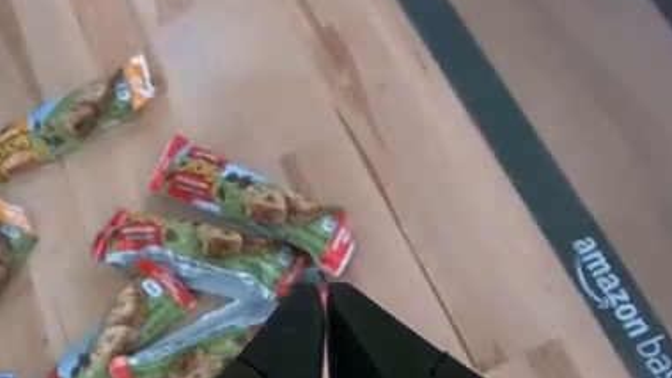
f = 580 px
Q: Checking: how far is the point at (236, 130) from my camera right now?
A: 352 millimeters
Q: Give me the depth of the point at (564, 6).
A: 336 millimeters
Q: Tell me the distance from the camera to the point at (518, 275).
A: 300 millimeters
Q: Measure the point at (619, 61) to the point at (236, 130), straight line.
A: 214 millimeters
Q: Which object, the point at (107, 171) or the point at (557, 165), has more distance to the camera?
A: the point at (107, 171)
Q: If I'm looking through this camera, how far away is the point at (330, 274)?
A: 304 millimeters
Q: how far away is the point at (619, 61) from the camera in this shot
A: 321 millimeters
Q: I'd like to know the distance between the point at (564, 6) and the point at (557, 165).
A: 93 millimeters
